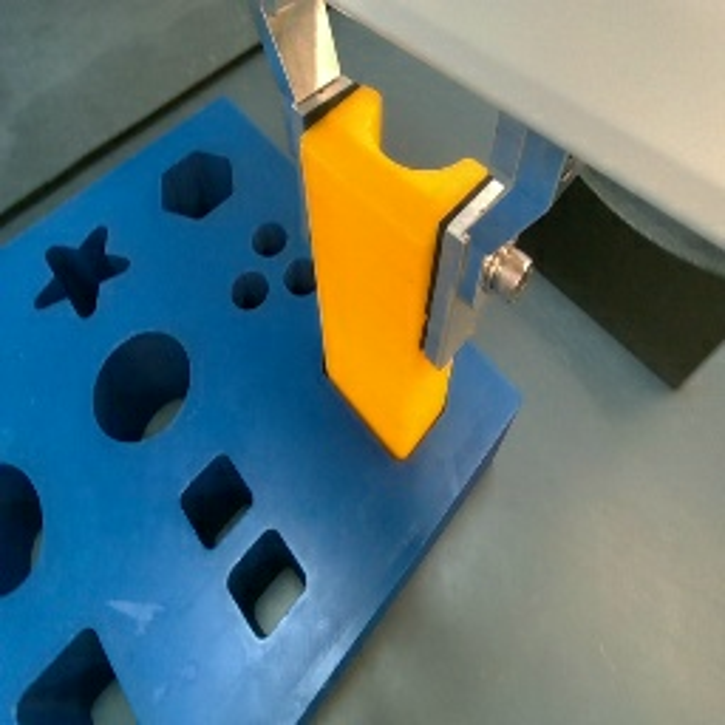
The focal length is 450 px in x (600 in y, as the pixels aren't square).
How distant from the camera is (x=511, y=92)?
0.236 feet

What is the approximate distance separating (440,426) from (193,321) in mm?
122

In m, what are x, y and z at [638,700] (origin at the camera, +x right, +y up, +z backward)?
(0.125, -0.110, -0.193)

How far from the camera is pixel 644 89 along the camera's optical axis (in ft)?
0.198

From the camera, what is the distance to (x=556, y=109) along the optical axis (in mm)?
68

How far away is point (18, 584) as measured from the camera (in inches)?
7.91

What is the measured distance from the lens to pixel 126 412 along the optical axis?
22.8 centimetres

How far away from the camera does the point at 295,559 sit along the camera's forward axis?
0.172 meters

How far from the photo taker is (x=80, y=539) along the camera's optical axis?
0.566 ft

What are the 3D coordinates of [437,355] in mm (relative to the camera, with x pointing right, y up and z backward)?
(24, 2, -128)

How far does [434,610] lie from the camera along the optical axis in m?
0.207

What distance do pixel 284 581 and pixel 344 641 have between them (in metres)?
0.058

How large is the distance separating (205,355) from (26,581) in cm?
9.4

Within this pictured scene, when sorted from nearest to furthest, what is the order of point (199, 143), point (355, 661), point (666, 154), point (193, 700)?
point (666, 154) → point (193, 700) → point (355, 661) → point (199, 143)

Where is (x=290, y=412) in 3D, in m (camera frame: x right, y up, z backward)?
(-0.028, -0.015, -0.194)

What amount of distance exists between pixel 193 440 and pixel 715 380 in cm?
28.7

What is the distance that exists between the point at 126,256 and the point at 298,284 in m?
0.090

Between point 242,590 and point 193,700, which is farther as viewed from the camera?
point 242,590

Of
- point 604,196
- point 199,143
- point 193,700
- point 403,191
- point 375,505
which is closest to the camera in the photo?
point 403,191

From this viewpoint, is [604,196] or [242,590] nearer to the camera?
[242,590]

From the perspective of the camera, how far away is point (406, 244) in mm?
113

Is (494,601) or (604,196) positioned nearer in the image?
(494,601)
